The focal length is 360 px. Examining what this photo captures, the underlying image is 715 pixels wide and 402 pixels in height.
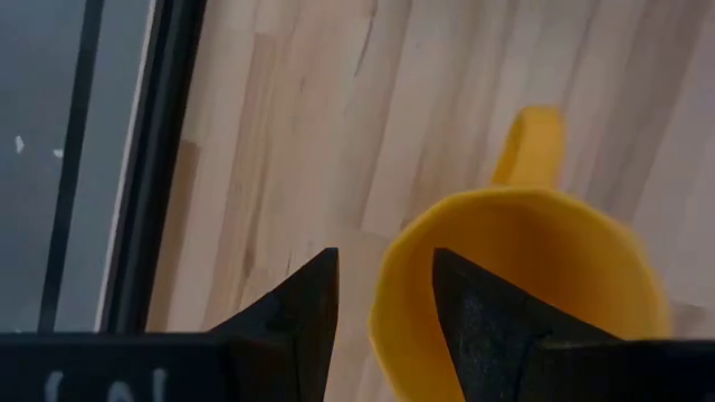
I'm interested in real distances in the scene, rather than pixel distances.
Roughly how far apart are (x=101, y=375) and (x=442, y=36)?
21.7 centimetres

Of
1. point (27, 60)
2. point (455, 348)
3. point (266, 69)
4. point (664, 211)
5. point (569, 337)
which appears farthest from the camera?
point (27, 60)

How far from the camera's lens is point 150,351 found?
34mm

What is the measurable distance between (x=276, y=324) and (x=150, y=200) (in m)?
0.218

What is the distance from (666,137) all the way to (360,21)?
0.178 m

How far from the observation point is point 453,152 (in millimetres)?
208

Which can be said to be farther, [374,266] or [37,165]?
[37,165]

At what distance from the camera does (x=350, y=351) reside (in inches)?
8.91

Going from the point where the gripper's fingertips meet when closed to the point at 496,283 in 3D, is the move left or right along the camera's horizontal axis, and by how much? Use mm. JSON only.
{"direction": "right", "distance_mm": 20}

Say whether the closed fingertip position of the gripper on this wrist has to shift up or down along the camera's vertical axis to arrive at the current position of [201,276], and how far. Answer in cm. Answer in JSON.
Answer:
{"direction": "down", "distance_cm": 2.9}

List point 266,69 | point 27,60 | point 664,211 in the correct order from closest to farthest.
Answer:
point 664,211 < point 266,69 < point 27,60

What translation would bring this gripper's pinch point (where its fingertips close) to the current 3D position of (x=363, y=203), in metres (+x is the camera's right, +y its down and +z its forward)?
(-0.008, -0.020, 0.110)

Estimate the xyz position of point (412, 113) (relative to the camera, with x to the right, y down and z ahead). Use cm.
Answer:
(3.1, -5.3, 21.1)

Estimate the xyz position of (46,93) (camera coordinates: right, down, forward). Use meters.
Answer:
(-0.224, -0.080, 0.255)

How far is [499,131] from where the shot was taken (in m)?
0.202

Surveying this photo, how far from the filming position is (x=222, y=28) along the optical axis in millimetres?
231

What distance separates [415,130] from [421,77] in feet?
0.099

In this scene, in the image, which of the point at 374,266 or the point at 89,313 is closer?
the point at 374,266

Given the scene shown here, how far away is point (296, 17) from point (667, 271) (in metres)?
0.255

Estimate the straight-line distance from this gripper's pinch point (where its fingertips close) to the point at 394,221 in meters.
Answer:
0.108

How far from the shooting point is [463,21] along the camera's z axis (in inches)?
7.98

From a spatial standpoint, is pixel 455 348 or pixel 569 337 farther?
pixel 455 348

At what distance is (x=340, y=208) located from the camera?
22.2cm

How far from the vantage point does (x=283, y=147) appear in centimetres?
22.8

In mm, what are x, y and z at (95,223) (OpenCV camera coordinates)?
(-186, 13, 252)

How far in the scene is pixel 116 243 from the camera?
238mm

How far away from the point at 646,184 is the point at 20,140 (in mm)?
408
